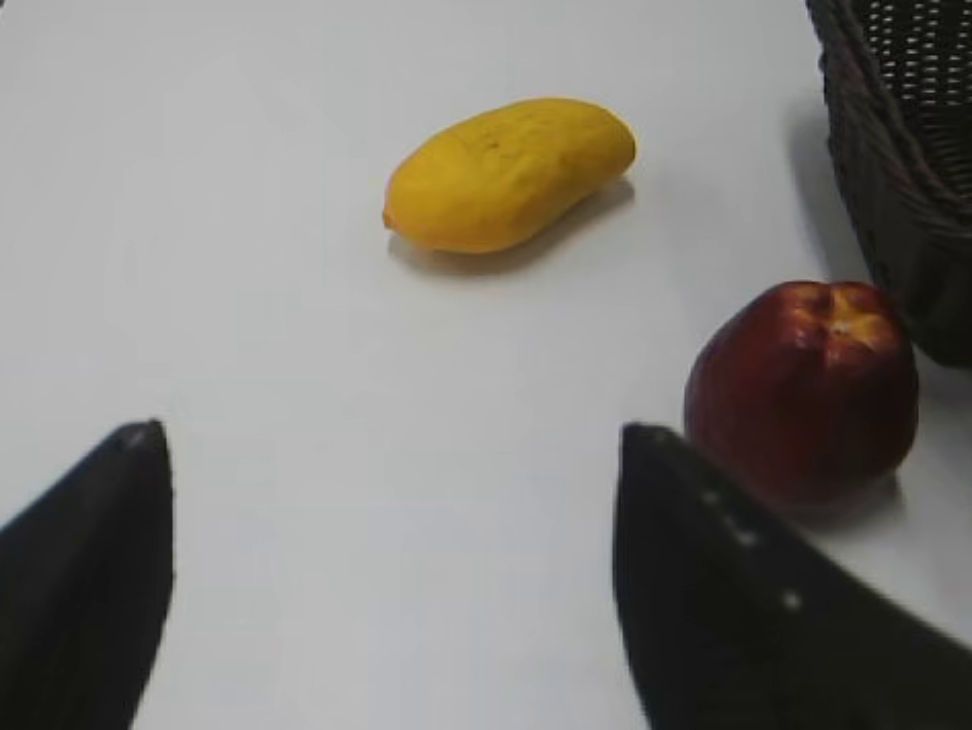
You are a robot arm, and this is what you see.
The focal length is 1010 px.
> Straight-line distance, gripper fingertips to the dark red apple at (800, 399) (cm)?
26.3 cm
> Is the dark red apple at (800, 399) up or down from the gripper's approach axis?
down
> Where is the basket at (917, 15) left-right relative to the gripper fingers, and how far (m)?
0.245 m right
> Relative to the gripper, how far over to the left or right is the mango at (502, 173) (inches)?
2.0 in right
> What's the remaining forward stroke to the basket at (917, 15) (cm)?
37.2 cm
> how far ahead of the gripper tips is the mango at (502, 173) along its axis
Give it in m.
0.317 m
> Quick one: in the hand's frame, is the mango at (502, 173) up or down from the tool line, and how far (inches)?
2.3 in down
